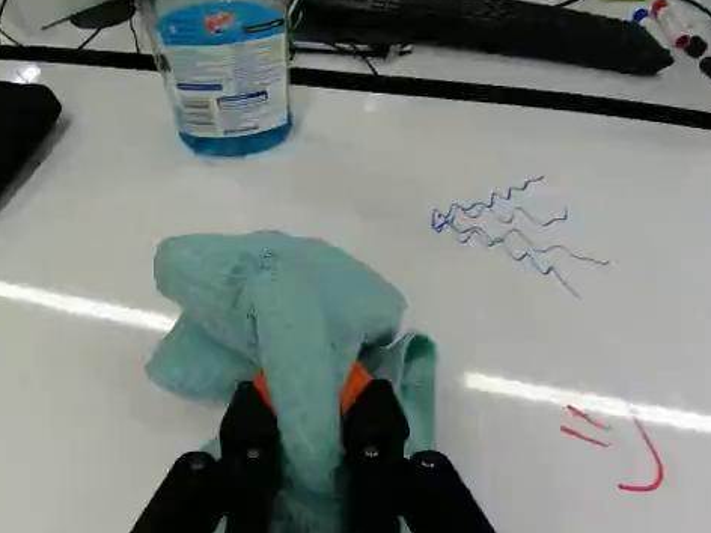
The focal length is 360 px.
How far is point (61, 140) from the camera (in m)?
0.366
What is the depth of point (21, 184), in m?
0.334
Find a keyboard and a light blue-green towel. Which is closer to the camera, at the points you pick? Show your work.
Keyboard: at (353, 8), depth ≈ 43.1 cm
Light blue-green towel: at (286, 306), depth ≈ 13.0 cm
Depths: 13.0 < 43.1
Closer: light blue-green towel
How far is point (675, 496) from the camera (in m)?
0.203
